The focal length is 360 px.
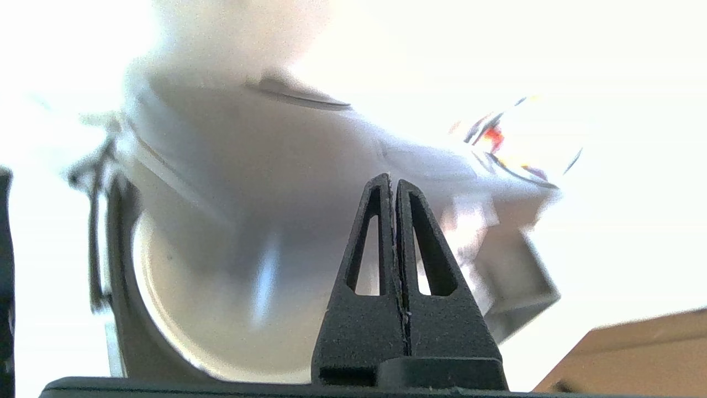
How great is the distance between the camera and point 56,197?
0.382m

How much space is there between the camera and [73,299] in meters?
0.357

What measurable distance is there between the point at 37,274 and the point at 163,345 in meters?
0.201

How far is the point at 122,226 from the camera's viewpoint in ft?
0.964

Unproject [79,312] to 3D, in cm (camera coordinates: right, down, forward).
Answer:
(-27.4, 10.8, 35.4)

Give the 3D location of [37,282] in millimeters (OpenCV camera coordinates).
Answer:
(-314, 78, 352)

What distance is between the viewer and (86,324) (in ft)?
1.155

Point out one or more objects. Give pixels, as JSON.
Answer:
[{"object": "blurred lid", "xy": [249, 193]}]

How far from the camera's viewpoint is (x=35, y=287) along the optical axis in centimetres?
35.0

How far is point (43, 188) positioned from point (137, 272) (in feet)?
0.664

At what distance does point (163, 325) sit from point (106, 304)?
5.0cm

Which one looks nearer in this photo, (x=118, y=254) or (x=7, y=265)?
(x=118, y=254)

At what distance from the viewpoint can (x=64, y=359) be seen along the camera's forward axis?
0.333m

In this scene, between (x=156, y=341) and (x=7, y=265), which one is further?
(x=7, y=265)

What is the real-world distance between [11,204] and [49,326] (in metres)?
0.139

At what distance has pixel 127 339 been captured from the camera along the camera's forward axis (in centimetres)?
26.3

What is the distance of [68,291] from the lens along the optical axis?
1.174 ft
